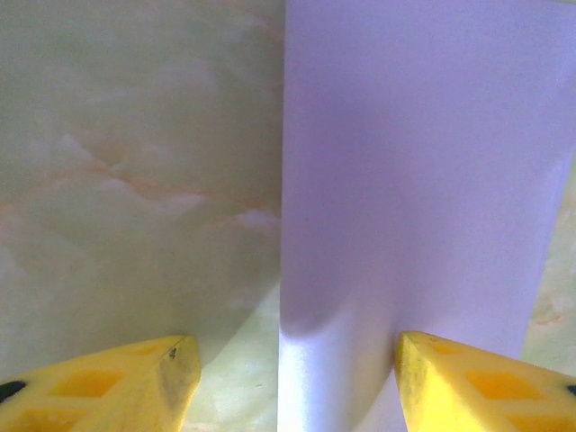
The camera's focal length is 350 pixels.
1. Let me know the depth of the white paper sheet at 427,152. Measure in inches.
3.5 inches
